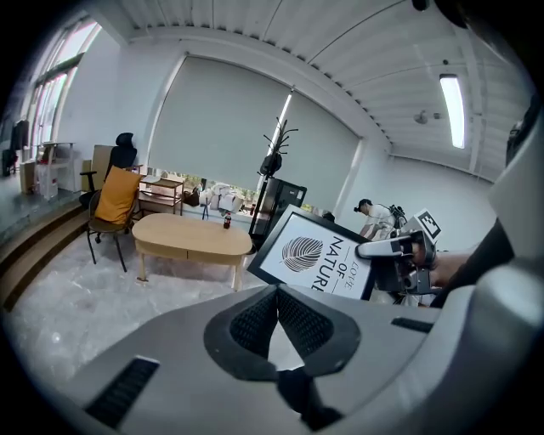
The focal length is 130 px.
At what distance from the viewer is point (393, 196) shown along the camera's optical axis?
2.29m

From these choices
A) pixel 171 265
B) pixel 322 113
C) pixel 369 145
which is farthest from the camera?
pixel 369 145

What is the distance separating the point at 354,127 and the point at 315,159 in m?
1.17

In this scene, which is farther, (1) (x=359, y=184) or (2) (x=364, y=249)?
(1) (x=359, y=184)

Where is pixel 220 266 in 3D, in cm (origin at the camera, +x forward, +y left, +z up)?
(131.6, 59.1, -52.6)

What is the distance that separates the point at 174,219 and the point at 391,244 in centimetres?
140.5

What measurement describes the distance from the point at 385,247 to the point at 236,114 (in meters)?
2.15

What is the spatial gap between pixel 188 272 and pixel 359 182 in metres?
3.19

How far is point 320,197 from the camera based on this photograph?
7.964 ft

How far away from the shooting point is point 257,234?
1832mm

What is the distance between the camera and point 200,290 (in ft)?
3.09

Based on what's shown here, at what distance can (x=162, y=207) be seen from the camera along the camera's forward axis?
1.40m

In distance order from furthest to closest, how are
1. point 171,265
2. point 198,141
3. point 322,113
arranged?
1. point 322,113
2. point 198,141
3. point 171,265

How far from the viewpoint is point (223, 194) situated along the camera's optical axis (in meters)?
1.76

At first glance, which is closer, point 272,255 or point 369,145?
point 272,255

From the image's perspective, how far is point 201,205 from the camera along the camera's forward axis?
5.539 ft

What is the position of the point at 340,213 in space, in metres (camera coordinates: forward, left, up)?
(2.531, -1.402, 0.112)

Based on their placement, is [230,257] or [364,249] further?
[230,257]

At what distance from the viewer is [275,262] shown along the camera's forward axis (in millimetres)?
220

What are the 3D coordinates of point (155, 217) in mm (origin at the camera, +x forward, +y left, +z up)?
(915, 1070, 10)

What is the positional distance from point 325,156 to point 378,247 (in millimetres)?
2398

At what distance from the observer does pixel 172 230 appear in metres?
0.87

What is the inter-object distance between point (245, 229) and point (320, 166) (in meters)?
1.73
